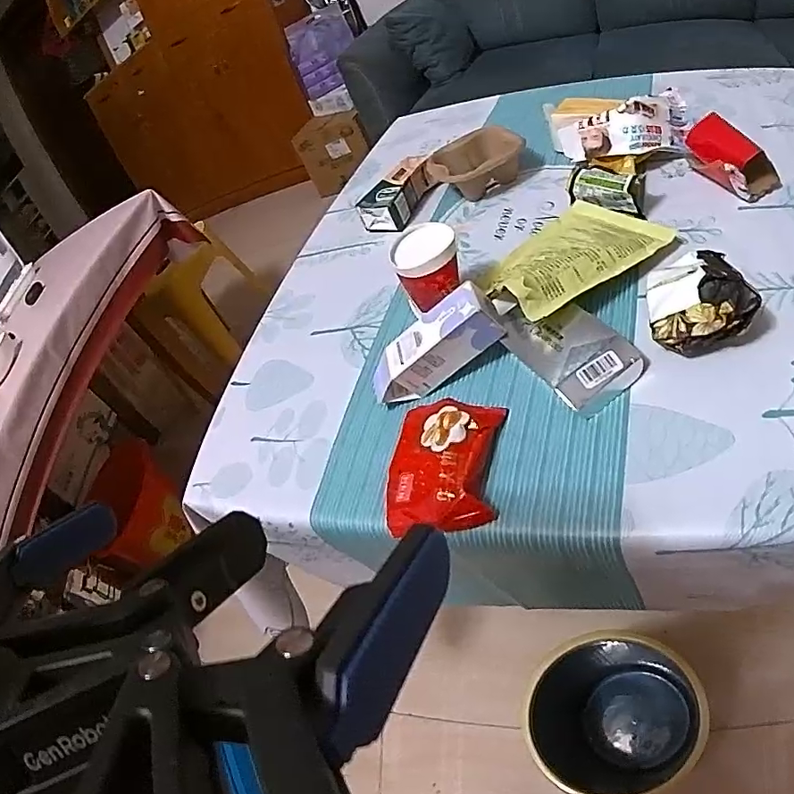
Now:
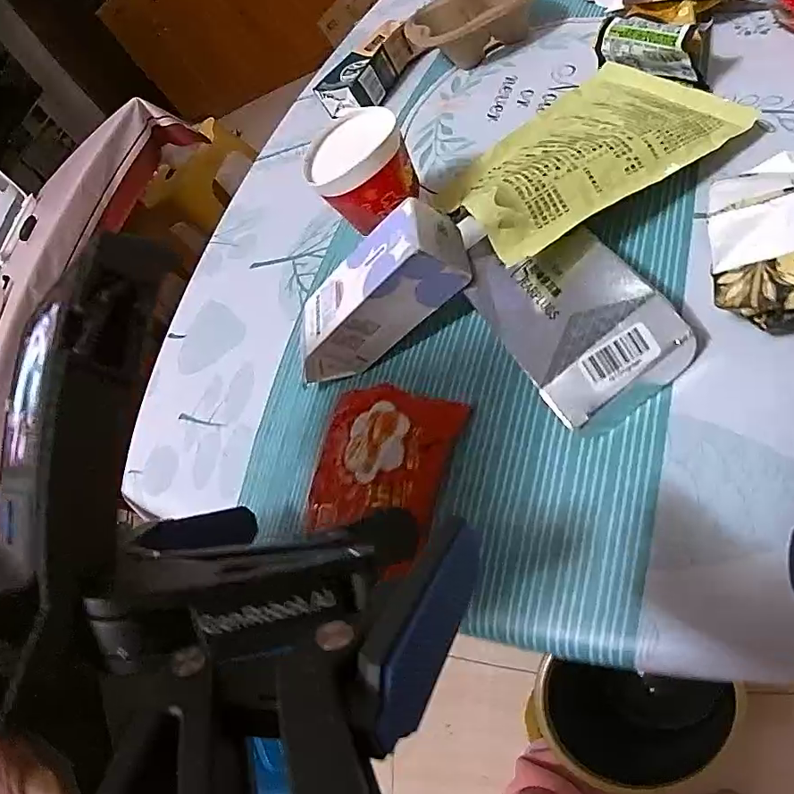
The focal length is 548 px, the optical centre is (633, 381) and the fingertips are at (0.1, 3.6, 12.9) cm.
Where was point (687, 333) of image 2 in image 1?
[638, 356]
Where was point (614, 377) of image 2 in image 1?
[598, 380]
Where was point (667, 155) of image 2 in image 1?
[621, 260]
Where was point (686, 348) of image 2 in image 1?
[638, 365]
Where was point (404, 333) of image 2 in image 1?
[458, 368]
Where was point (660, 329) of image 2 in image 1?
[622, 353]
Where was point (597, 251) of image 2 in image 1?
[582, 315]
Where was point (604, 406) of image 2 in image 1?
[593, 397]
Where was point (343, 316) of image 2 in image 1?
[422, 352]
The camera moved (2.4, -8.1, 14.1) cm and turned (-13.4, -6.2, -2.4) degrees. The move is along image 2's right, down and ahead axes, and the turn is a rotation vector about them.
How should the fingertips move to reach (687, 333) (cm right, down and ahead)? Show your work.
In image 1: (638, 356)
Lens distortion: small
Corrected for the turn = (638, 356) rotated by (13.4, 6.2, 2.4) degrees = (703, 225)
Shift in y = 225 - 333 = -108 px
Pixels from centre = 225 - 381 = -156 px
Depth = (focal length * move down - pixels from centre * move ahead) / shift = (548 * (-8.1) - (-156) * 14.1) / (-108) = (-4438.8 - (-2199.6)) / (-108) = -2239.2 / (-108) = 20.7 cm
Right of the camera = (x - centre x) * depth / focal length = (687 - 633) * 20.7 / 548 = 2.0 cm
Down from the camera = (y - centre y) * depth / focal length = (333 - 381) * 20.7 / 548 = -1.8 cm
From the fingertips = (right, down, depth) - fingertips = (2.0, -1.8, 20.7) - (0.1, 3.6, 12.9) = (1.9, -5.4, 7.8) cm
Is that point where the fingertips would close? no
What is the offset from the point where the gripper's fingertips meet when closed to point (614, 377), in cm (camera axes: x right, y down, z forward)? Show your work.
In image 1: (598, 380)
Lens distortion: small
Corrected for the turn = (598, 380) rotated by (13.4, 6.2, 2.4) degrees = (660, 249)
Shift in y = 249 - 377 = -128 px
Pixels from centre = 249 - 381 = -132 px
Depth = (focal length * move down - pixels from centre * move ahead) / shift = (548 * (-8.1) - (-132) * 14.1) / (-128) = (-4438.8 - (-1861.2)) / (-128) = -2577.6 / (-128) = 20.1 cm
Right of the camera = (x - centre x) * depth / focal length = (614 - 633) * 20.1 / 548 = -0.7 cm
Down from the camera = (y - centre y) * depth / focal length = (377 - 381) * 20.1 / 548 = -0.1 cm
From the fingertips = (right, down, depth) - fingertips = (-0.7, -0.1, 20.1) - (0.1, 3.6, 12.9) = (-0.8, -3.7, 7.2) cm
Is that point where the fingertips would close? no
